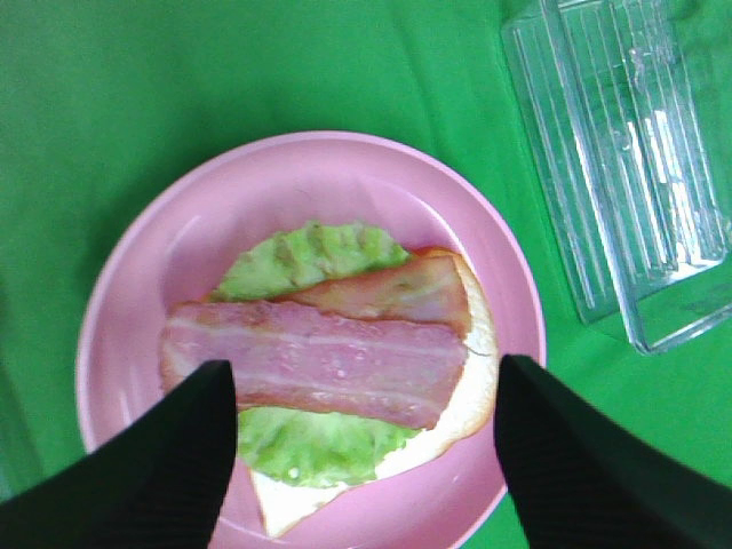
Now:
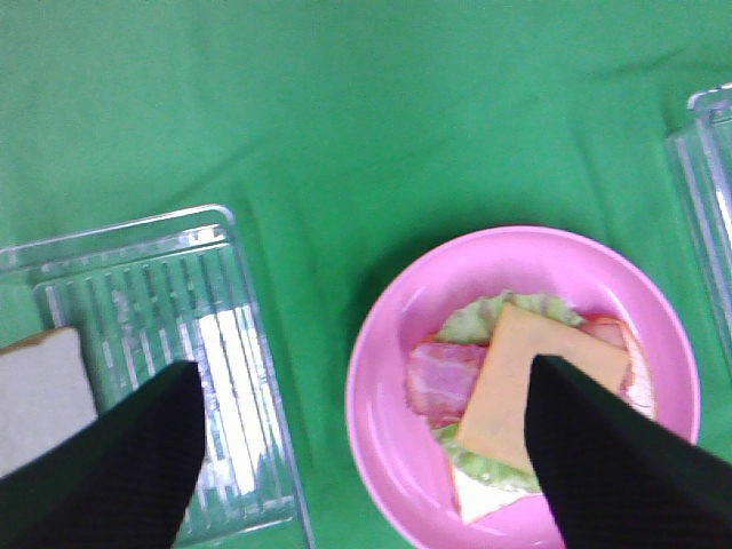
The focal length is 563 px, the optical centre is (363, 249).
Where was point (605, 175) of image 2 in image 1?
[432, 69]
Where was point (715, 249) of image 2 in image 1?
[557, 162]
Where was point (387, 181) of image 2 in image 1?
[127, 67]
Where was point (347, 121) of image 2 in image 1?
out of view
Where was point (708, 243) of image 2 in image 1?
[549, 154]
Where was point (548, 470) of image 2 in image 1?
on the gripper
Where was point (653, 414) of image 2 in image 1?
[495, 363]
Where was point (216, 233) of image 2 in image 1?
out of view
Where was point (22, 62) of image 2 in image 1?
out of view
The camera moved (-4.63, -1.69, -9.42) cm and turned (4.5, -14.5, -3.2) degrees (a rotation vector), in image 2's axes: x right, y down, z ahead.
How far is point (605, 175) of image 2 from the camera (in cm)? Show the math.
Match in image 1: (432, 69)
Lens distortion: small
Corrected for the turn = (432, 69) rotated by (-4.5, 14.5, 3.2) degrees = (591, 115)
Shift in y = 115 - 175 = -60 px
Pixels from centre = 115 - 249 = -134 px
Depth = (focal length · move down - pixels from centre · move ahead) / shift = (563 · (-1.69) - (-134) · (-9.42)) / (-60) = (-951.47 - 1262.28) / (-60) = -2213.75 / (-60) = 36.9 cm
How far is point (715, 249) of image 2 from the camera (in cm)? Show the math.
Match in image 1: (557, 162)
Lens distortion: small
Corrected for the turn = (557, 162) rotated by (-4.5, 14.5, 3.2) degrees = (737, 215)
Shift in y = 215 - 249 = -34 px
Pixels from centre = 215 - 249 = -34 px
Depth = (focal length · move down - pixels from centre · move ahead) / shift = (563 · (-1.69) - (-34) · (-9.42)) / (-34) = (-951.47 - 320.28) / (-34) = -1271.75 / (-34) = 37.4 cm
